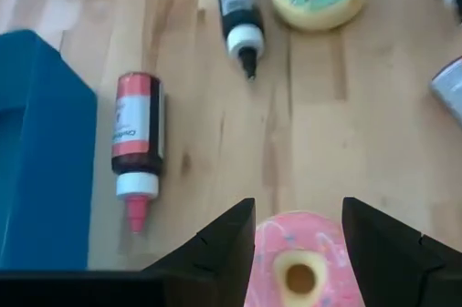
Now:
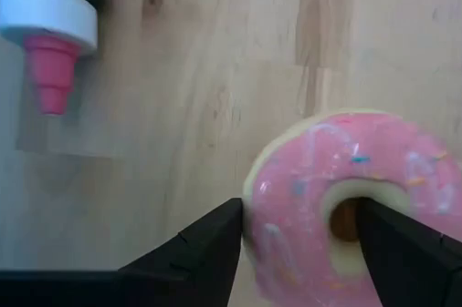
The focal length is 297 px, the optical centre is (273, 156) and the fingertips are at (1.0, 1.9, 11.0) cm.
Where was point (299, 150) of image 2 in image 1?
[258, 237]
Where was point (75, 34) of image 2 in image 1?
[146, 191]
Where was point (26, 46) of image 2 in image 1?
[125, 200]
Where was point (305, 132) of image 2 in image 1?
[261, 226]
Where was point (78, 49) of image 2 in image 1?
[147, 198]
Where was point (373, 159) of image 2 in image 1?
[297, 238]
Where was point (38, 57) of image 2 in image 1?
[130, 205]
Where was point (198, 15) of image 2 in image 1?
[209, 167]
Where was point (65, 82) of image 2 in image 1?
[141, 215]
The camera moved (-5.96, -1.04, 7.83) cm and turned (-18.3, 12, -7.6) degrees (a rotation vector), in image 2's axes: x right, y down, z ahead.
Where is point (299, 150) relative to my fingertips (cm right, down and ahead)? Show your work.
Same point in image 1: (258, 237)
Lens distortion: small
Corrected for the turn = (258, 237) rotated by (18.3, -12, 7.6) degrees = (191, 134)
Shift in x = 191 - 299 = -108 px
Pixels from centre = 191 - 273 = -82 px
Depth = (focal length * move right - pixels from centre * move ahead) / shift = (297 * (-5.96) - (-82) * 7.83) / (-108) = (-1770.12 - (-642.06)) / (-108) = -1128.06 / (-108) = 10.4 cm
Right of the camera = (x - centre x) * depth / focal length = (299 - 273) * 10.4 / 297 = 0.9 cm
Down from the camera = (y - centre y) * depth / focal length = (150 - 156) * 10.4 / 297 = -0.2 cm
Offset = (right, down, depth) - fingertips = (0.9, -0.2, 10.4) - (1.0, 1.9, 11.0) = (-0.1, -2.1, -0.6) cm
Would the fingertips close on that exact spot? no
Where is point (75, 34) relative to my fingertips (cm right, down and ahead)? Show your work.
Same point in image 1: (146, 191)
Lens distortion: small, but the parallax is too slight for a reliable depth
Estimated depth ~ 9.8 cm
Right of the camera = (x - centre x) * depth / focal length = (75 - 273) * 9.8 / 297 = -6.5 cm
Down from the camera = (y - centre y) * depth / focal length = (34 - 156) * 9.8 / 297 = -4.0 cm
Offset = (right, down, depth) - fingertips = (-6.5, -4.0, 9.8) - (1.0, 1.9, 11.0) = (-7.5, -5.9, -1.2) cm
Would the fingertips close on that exact spot? no
